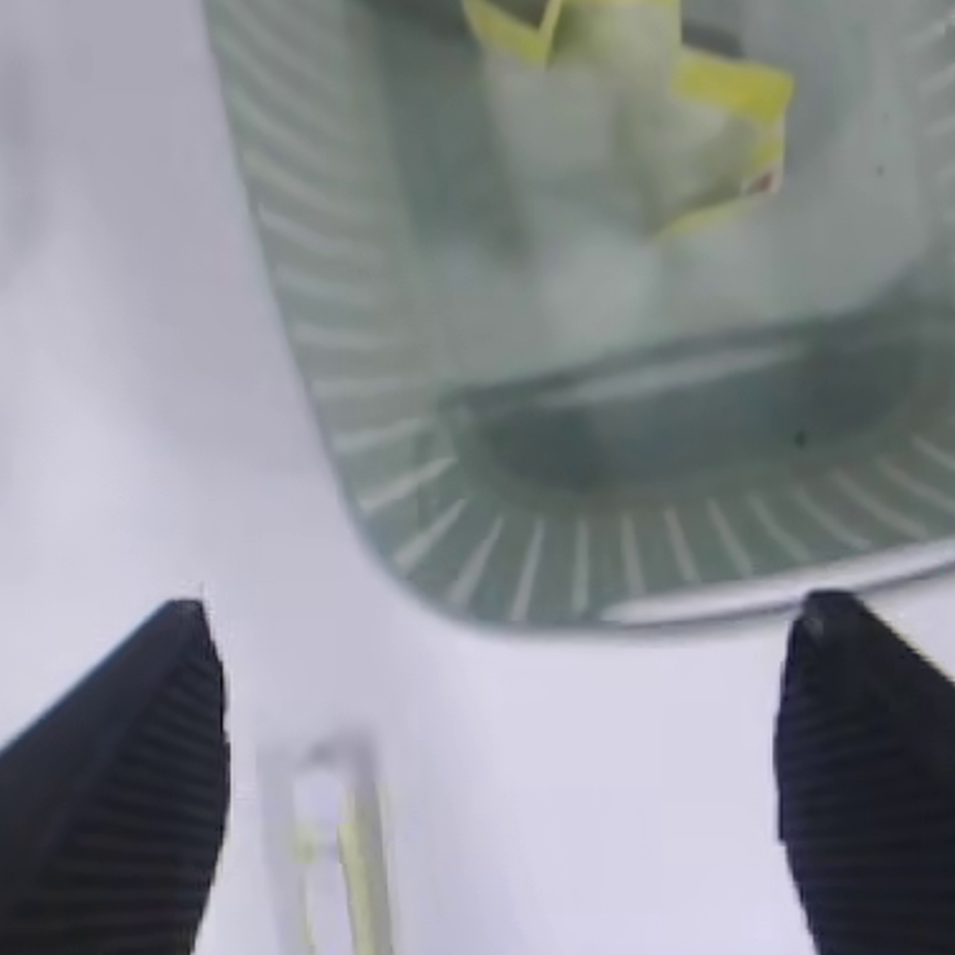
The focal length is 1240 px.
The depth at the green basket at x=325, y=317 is 27 cm.
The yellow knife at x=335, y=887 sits 20 cm from the gripper's fingertips.
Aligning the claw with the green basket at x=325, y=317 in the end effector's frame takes 3 cm left and 3 cm down.
